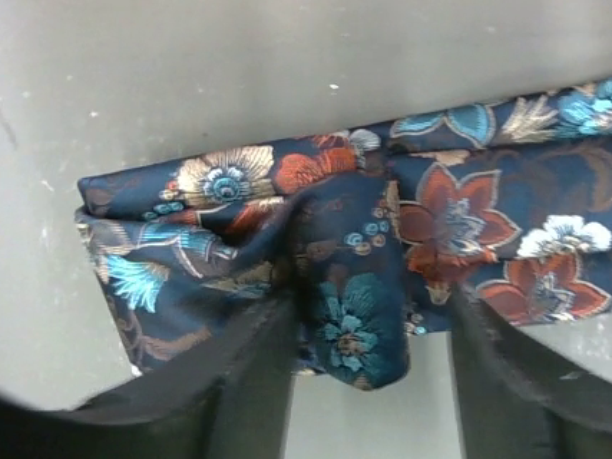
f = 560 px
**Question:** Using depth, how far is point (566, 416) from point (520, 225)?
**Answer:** 9.3cm

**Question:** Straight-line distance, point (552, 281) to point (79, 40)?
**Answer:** 15.7cm

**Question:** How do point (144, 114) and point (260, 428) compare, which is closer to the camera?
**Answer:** point (260, 428)

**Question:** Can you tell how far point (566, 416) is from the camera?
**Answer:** 6.1cm

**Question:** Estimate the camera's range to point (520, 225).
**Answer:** 14.6cm

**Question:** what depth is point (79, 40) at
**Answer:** 17.7cm

